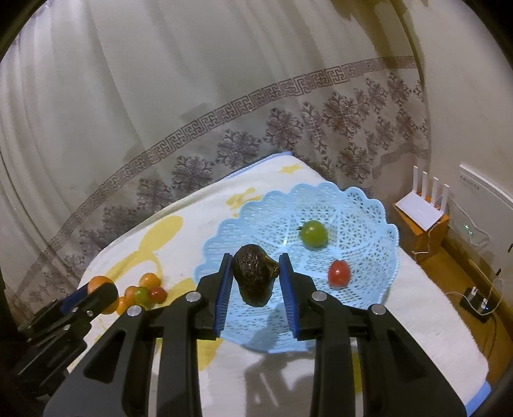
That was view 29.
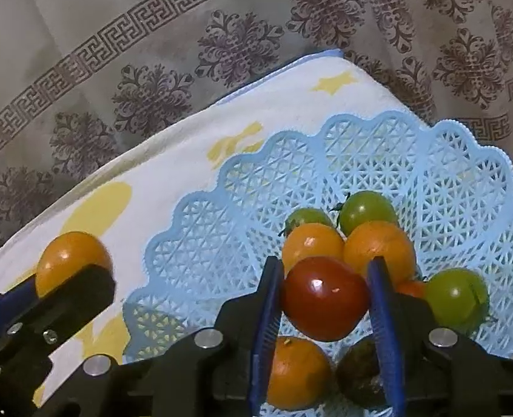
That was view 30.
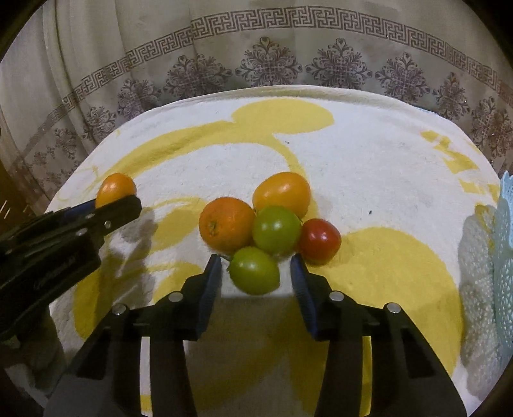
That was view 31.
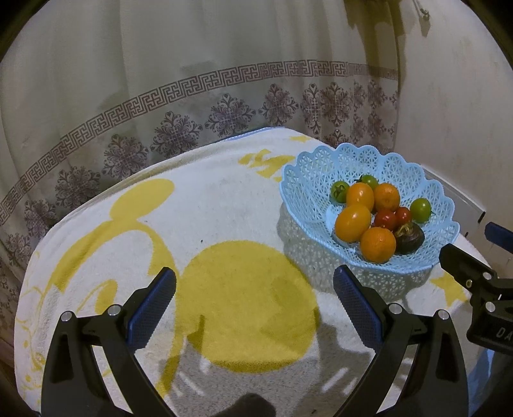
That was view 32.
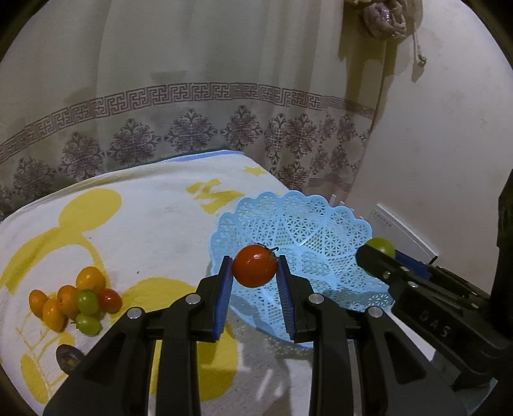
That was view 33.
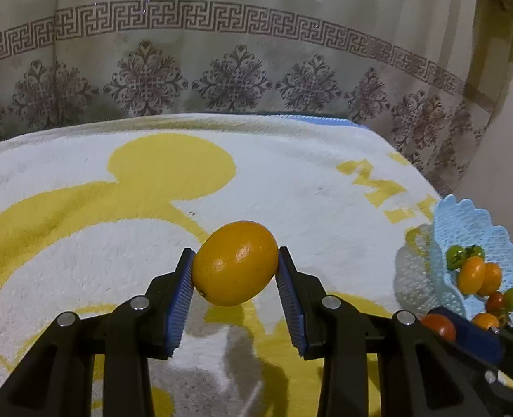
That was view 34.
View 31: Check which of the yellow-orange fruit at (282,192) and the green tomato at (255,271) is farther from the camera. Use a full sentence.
Out of the yellow-orange fruit at (282,192) and the green tomato at (255,271), the one further from the camera is the yellow-orange fruit.
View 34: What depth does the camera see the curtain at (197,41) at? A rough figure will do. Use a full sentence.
Measured from the camera, the curtain at (197,41) is 32 centimeters away.
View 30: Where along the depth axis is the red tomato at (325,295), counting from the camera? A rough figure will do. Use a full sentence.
By my estimate, the red tomato at (325,295) is 11 centimeters from the camera.
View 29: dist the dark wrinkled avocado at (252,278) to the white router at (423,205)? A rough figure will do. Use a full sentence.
The estimated distance from the white router at (423,205) to the dark wrinkled avocado at (252,278) is 94 centimeters.
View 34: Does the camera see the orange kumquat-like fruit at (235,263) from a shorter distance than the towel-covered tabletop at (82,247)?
Yes.
